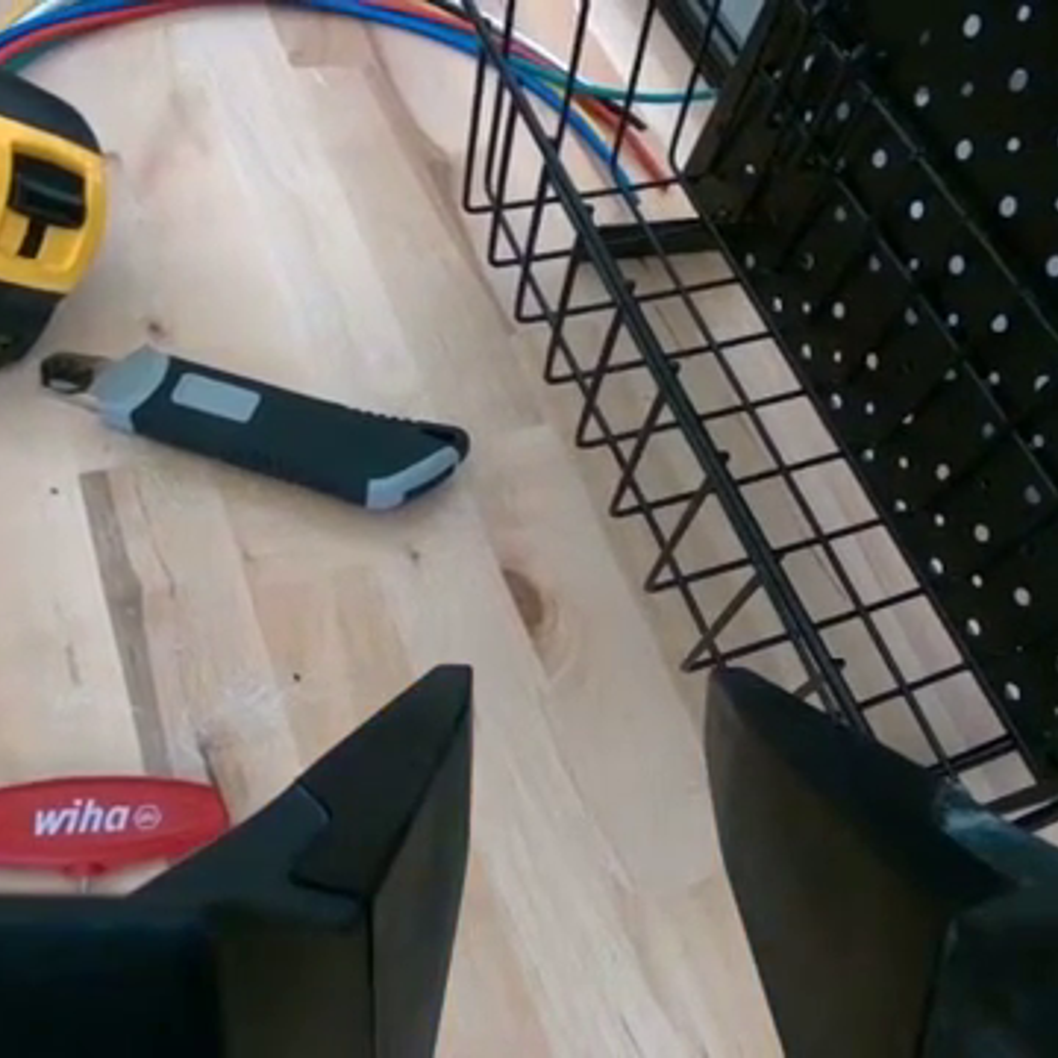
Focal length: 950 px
<question>Grasp planning: width of the black-handled knife? Roughly is fine.</question>
<answer>3 cm</answer>
<question>What is the longest measurement of the black-handled knife? Roughly is fine.</question>
<answer>15 cm</answer>
<question>Can you tell how far the black-handled knife is from the camera? Roughly is fine.</question>
<answer>33 cm</answer>
